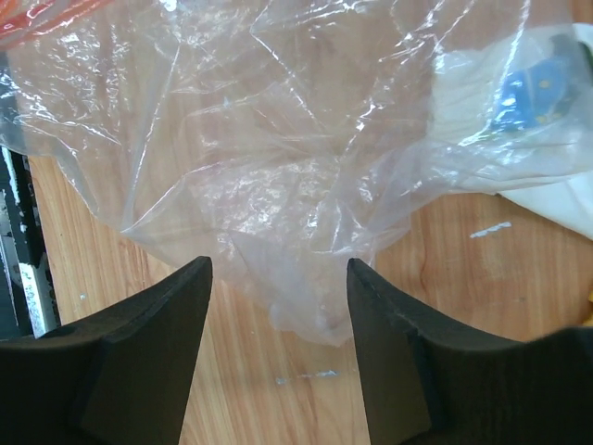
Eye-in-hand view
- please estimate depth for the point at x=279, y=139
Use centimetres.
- 22.8 centimeters
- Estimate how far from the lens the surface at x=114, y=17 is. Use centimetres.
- 22.5 centimeters
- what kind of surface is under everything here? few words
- light brown wood-look surface
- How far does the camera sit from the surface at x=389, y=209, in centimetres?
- 22.8 centimeters
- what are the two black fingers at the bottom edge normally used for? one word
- gripping
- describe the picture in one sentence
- Two black gripper fingers point at a crumpled sheet of clear plastic on a wooden surface, with a white item with a blue patch at the right and a black object along the left edge.
